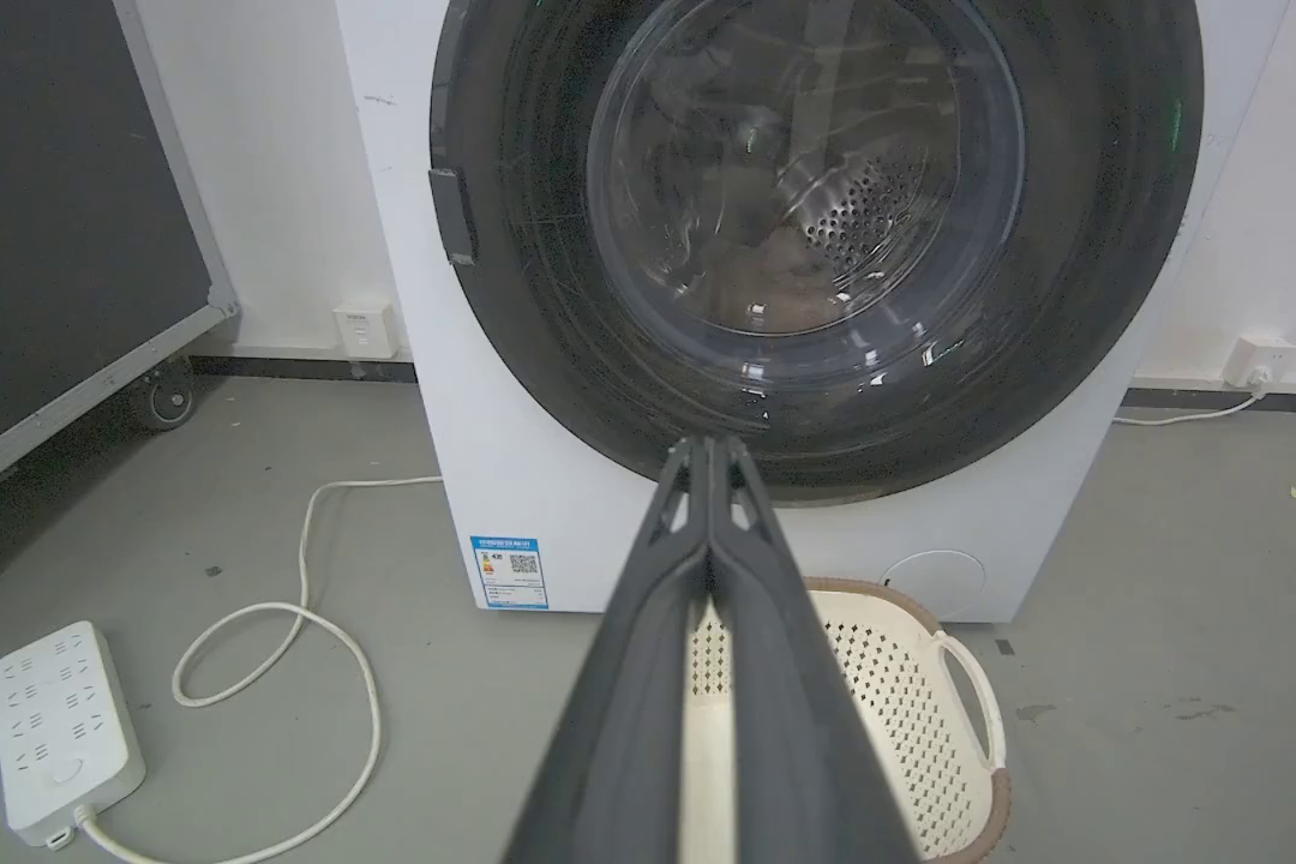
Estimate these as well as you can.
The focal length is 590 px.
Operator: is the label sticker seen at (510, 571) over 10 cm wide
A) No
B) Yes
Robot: A
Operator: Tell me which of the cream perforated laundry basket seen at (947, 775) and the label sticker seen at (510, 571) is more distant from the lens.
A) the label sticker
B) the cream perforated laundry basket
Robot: A
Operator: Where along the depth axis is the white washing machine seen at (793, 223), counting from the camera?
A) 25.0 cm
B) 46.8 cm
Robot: B
